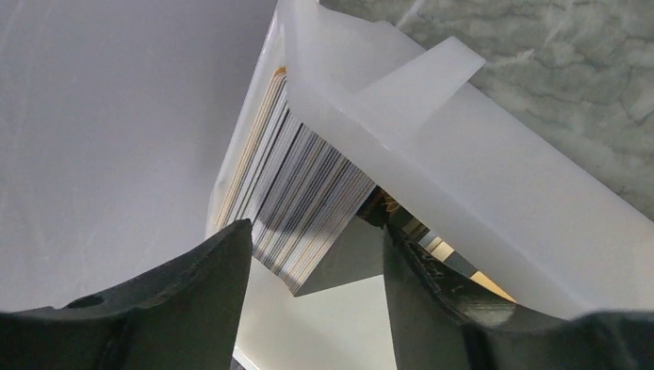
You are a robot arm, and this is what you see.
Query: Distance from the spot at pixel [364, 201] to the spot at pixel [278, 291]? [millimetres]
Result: Approximately 60 mm.
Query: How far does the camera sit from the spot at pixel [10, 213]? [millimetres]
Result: 123 mm or so.
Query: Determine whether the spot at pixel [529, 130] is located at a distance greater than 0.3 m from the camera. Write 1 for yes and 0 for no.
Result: 0
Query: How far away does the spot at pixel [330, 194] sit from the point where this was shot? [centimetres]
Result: Looks like 13 cm.
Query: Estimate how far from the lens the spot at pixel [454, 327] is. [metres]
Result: Close to 0.06 m.
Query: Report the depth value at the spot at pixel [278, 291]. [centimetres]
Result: It's about 17 cm away.
